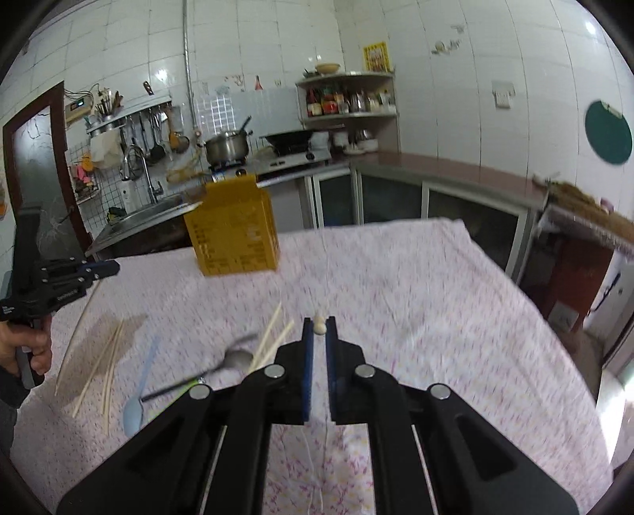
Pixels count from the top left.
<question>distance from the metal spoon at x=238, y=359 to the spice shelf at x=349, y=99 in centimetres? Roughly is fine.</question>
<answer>About 190 centimeters.</answer>
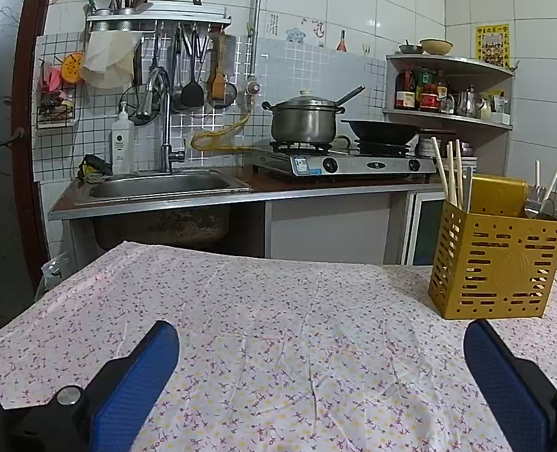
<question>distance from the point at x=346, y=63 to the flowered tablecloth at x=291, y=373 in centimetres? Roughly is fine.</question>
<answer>About 169 centimeters.</answer>
